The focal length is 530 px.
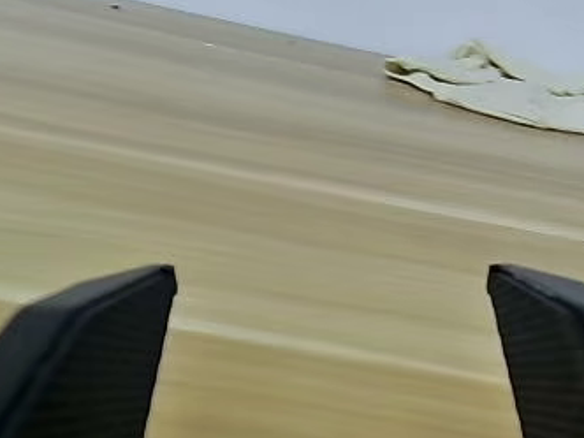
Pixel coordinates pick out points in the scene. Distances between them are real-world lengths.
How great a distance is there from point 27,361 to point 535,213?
28.5 centimetres

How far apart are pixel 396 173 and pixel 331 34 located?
12.42 inches

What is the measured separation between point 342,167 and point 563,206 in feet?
0.425

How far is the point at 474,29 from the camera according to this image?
56.4 centimetres

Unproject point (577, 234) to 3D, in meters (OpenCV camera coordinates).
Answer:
(0.147, 0.008, 0.281)

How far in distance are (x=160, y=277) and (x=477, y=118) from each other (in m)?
0.430

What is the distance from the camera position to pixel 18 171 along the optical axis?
22.3cm

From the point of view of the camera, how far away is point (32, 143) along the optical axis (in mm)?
249

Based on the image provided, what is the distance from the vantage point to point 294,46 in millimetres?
552

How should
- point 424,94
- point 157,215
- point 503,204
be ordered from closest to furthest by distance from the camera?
point 157,215, point 503,204, point 424,94

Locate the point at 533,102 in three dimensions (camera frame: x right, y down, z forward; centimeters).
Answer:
(22.5, -10.8, 50.9)

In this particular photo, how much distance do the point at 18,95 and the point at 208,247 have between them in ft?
0.557

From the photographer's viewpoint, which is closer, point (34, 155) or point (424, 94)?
point (34, 155)

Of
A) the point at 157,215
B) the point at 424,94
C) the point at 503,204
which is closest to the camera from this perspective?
the point at 157,215

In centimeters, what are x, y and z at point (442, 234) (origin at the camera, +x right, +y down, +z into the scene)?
(7.0, 0.8, 25.1)

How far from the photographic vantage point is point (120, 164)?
0.247 metres

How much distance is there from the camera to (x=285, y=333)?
161mm

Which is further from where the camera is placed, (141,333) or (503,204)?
(503,204)

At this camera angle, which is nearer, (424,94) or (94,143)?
(94,143)

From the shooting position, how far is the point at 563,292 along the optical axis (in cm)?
7.7

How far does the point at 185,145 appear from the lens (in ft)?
0.920

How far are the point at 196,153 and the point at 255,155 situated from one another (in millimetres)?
32

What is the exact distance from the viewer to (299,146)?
0.311 m
